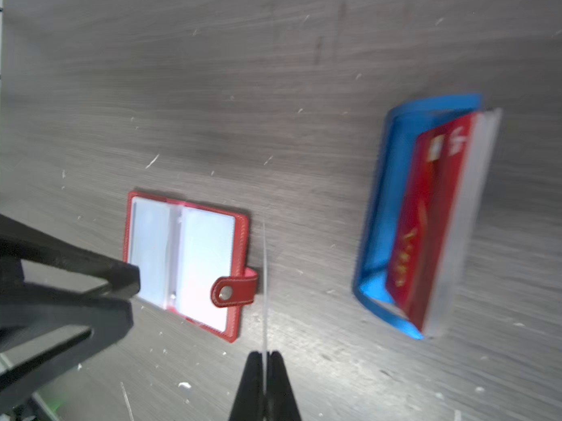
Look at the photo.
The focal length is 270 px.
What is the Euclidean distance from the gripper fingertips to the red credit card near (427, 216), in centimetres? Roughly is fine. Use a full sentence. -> The distance separating the red credit card near (427, 216) from the fingertips is 9 centimetres.
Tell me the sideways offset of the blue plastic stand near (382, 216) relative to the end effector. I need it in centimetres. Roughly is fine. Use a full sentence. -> Laterally, the blue plastic stand near (382, 216) lies away from the gripper tips by 6 centimetres right.
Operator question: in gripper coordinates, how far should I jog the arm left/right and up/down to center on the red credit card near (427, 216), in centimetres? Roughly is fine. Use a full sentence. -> It's 7 centimetres right and 3 centimetres up in the gripper's frame.
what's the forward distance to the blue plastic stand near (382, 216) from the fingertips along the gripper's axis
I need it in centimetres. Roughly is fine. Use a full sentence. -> The gripper's remaining advance to be level with the blue plastic stand near (382, 216) is 8 centimetres.
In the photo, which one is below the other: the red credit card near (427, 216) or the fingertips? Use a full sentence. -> The fingertips appear below the red credit card near (427, 216) in the photo.
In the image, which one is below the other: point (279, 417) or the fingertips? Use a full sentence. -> In the image, point (279, 417) is below the fingertips.
